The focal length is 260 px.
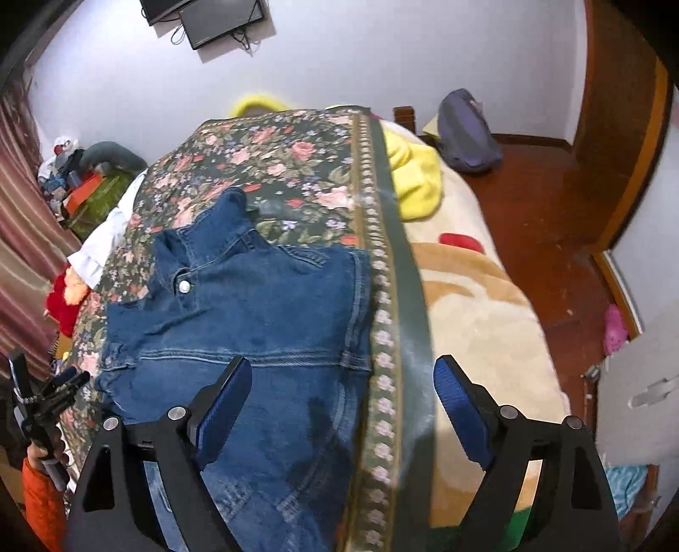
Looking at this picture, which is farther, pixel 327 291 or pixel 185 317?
pixel 185 317

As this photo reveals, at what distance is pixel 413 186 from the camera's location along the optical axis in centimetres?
35.0

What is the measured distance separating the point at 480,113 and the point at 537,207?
0.59m

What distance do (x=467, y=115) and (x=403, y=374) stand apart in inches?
54.05

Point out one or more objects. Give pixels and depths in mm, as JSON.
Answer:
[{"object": "cream blanket", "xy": [480, 306], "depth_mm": 219}, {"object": "denim jacket", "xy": [255, 306], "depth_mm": 245}, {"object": "floral bedspread", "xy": [272, 157], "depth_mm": 427}]

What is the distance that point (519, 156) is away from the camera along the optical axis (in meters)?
1.20

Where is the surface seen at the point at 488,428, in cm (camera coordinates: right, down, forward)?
(4.4, 4.3, 6.2)

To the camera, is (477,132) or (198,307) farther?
(477,132)

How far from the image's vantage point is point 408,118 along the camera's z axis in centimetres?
68.5

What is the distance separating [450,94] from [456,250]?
1291mm

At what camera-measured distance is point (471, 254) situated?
0.921ft

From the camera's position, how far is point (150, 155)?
1191mm

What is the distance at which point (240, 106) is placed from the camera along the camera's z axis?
42.61 inches

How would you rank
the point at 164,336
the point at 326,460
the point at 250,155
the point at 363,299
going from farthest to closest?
1. the point at 250,155
2. the point at 164,336
3. the point at 363,299
4. the point at 326,460

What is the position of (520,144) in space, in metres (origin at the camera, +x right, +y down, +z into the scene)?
(1.210, -0.971, 1.275)

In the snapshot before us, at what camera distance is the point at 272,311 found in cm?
23.3

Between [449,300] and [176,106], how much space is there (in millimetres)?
1653

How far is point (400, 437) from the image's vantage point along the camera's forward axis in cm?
16.7
